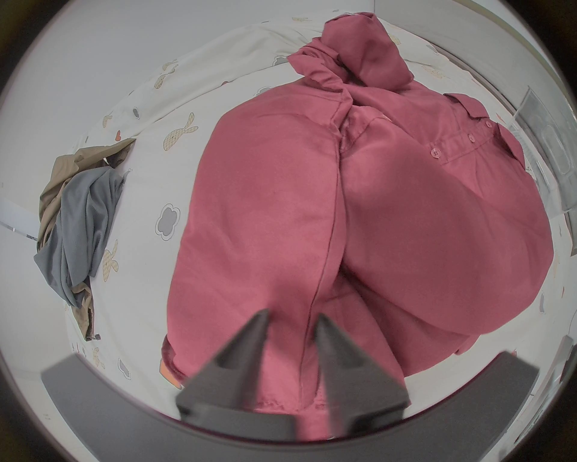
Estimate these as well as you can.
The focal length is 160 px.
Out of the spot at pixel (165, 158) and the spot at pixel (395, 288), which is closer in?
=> the spot at pixel (395, 288)
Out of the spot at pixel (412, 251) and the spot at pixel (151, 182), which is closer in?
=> the spot at pixel (412, 251)
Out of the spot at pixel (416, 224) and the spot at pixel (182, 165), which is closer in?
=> the spot at pixel (416, 224)
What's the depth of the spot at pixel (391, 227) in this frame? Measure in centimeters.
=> 7.7 cm
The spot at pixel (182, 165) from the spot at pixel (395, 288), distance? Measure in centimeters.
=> 27.1 cm
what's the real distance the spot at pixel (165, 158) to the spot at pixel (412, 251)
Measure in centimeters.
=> 33.3 cm
